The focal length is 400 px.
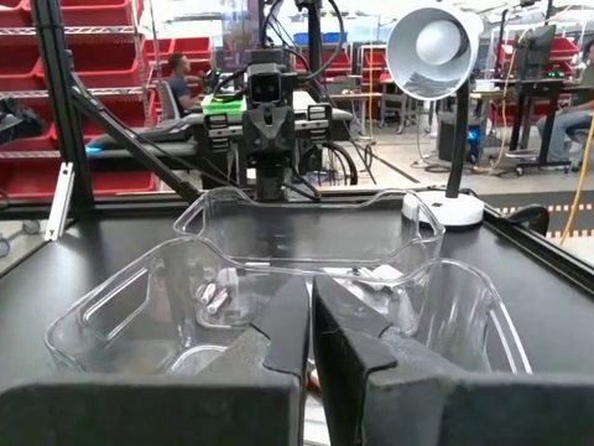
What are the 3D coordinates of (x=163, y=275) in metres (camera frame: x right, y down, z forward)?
(-0.115, 0.045, 0.334)

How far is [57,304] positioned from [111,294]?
0.776ft

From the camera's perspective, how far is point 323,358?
0.273 ft

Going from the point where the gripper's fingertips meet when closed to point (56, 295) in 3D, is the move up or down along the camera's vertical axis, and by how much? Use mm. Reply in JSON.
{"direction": "down", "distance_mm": 70}

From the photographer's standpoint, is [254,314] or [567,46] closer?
[254,314]

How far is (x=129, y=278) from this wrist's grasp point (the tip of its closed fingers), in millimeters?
222

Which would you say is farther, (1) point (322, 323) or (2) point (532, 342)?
(2) point (532, 342)

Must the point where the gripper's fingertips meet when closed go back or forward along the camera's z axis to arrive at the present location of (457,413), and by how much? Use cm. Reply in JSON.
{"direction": "back", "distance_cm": 7.5}

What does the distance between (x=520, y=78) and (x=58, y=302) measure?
4.774 m

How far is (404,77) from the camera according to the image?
644 millimetres

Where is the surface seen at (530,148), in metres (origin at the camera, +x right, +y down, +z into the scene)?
(2.578, -0.831, 4.577)

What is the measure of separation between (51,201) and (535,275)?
859 mm

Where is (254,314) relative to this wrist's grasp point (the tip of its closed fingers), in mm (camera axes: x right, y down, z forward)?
(-42, 64, 252)

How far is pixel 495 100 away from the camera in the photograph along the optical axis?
4.501m

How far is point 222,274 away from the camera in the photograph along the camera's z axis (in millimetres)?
361

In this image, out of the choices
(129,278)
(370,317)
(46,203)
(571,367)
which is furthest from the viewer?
(46,203)

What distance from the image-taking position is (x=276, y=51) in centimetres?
57.8

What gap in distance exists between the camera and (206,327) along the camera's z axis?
372mm

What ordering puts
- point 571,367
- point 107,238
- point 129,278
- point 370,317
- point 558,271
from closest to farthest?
point 370,317 → point 129,278 → point 571,367 → point 558,271 → point 107,238

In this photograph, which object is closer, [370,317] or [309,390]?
[370,317]

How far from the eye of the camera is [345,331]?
0.071 m

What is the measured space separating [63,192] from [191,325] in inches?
19.00

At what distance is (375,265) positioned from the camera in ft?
1.607

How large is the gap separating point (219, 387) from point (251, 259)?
0.510m

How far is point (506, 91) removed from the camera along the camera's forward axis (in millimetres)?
4238

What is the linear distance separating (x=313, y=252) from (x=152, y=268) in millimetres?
278

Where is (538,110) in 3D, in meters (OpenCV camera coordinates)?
(2.618, -1.218, 4.487)
